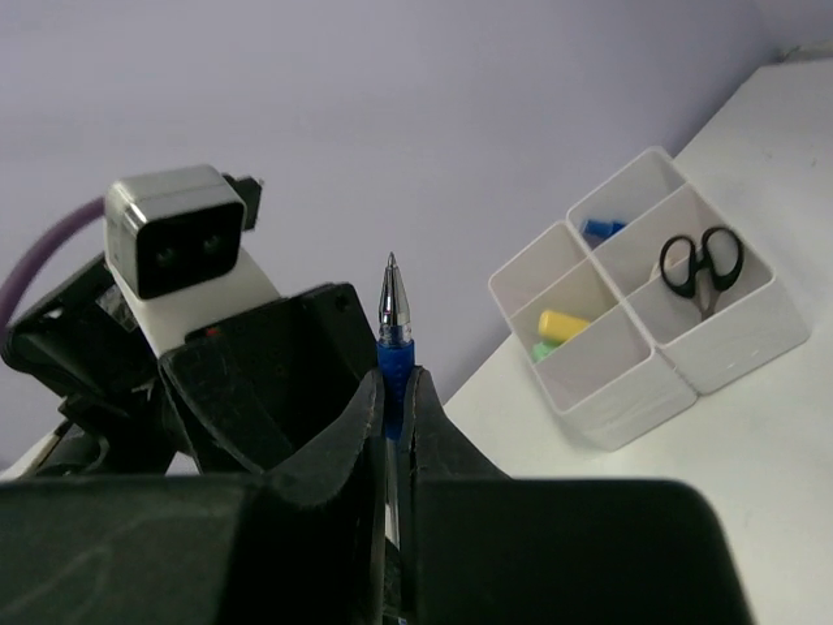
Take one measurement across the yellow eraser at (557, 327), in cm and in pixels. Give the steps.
Real span ≈ 3.5 cm
Opposite edges: (539, 322), (577, 333)
Span in the image = √((577 − 539)² + (333 − 322)²) = 40 px
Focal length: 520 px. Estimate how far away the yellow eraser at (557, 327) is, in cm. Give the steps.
Depth = focal length × real span ÷ span in the image = 520 × 3.5 ÷ 40 = 45.5 cm
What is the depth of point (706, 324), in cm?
36.6
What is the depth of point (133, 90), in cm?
50.5
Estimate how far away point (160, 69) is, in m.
0.505
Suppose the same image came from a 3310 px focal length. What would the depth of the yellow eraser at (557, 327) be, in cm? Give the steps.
Depth = focal length × real span ÷ span in the image = 3310 × 3.5 ÷ 40 = 289.6 cm
